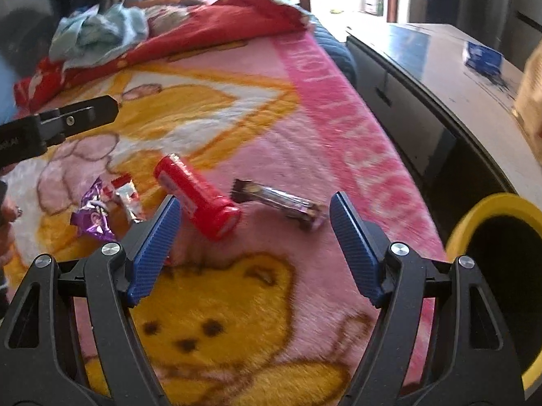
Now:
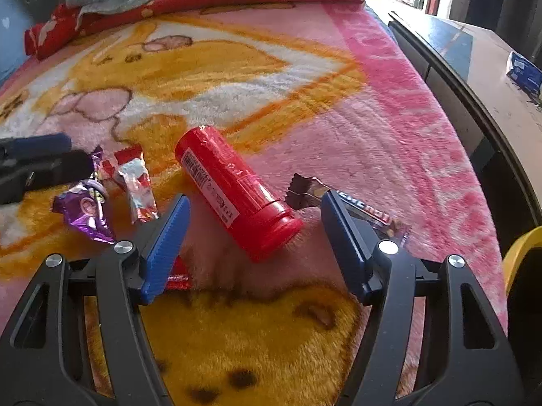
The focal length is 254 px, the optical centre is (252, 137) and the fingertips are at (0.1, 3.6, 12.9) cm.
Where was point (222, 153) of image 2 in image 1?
[185, 171]
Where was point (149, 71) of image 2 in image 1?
[129, 117]
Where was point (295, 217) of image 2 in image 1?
[237, 208]
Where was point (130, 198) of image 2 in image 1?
[126, 209]
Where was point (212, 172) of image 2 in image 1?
[179, 185]
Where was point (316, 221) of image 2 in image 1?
[255, 210]
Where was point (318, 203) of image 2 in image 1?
[255, 198]
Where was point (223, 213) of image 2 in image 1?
[189, 211]
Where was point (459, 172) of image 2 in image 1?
[382, 161]
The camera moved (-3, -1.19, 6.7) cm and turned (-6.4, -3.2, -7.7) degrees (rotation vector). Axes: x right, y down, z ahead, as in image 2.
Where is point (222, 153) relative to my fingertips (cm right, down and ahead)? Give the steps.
In image 1: (185, 171)
Lens distortion: too large to triangulate
Depth by eye ≈ 14.7 cm
Right of the camera = (x - centre x) * depth / focal length = (222 - 252) * 14.7 / 254 = -1.7 cm
Down from the camera = (y - centre y) * depth / focal length = (153 - 137) * 14.7 / 254 = 0.9 cm
Offset = (right, down, depth) - fingertips = (-1.7, 0.9, 14.7) - (0.1, 3.6, 12.9) = (-1.8, -2.7, 1.8) cm
If I closed now, would that point be between the fingertips? no
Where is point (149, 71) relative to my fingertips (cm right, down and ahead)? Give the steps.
In image 1: (129, 117)
Lens distortion: too large to triangulate
Depth by eye ≈ 27.3 cm
Right of the camera ≈ -12.1 cm
Down from the camera ≈ -7.8 cm
Offset = (right, down, depth) - fingertips = (-12.1, -7.8, 27.3) - (0.1, 3.6, 12.9) = (-12.2, -11.4, 14.4) cm
If I closed now, would that point be between the fingertips? no
